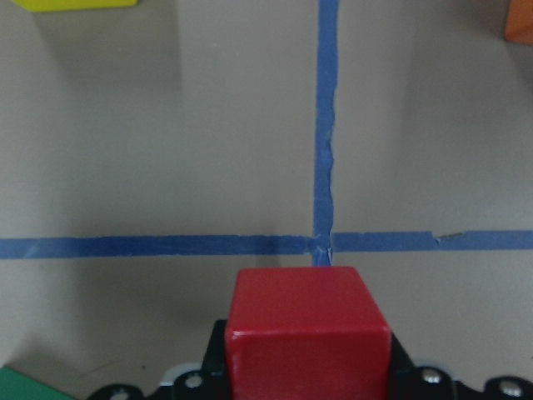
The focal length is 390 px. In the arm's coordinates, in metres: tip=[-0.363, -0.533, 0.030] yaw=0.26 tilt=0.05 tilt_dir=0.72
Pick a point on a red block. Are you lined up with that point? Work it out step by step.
Red block: pixel (308, 331)
Going straight down, the gripper lands at: (298, 340)
Error right in the image: about -0.002 m
Error up in the image: about 0.021 m
Image right, in the arm's axes = (cos(yaw), sin(yaw)) = (cos(0.26), sin(0.26)) = (0.966, 0.257)
Image up, in the arm's axes = (-sin(yaw), cos(yaw)) = (-0.257, 0.966)
Move = error right * image right + error up * image up = -0.002 * (0.966, 0.257) + 0.021 * (-0.257, 0.966) = (-0.007, 0.020) m
Target = tip + move = (-0.363, -0.533) + (-0.007, 0.020) = (-0.370, -0.513) m
Distance to move = sqrt((-0.007)^2 + 0.020^2) = 0.021 m
Lined up (within 0.02 m)? 0.021 >= 0.02, so no
